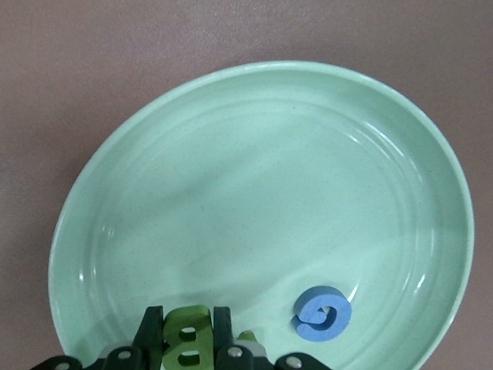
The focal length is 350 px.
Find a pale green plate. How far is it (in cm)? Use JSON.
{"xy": [270, 180], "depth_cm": 16.6}
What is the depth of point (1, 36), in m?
0.14
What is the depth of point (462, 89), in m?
0.17
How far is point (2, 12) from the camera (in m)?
0.14
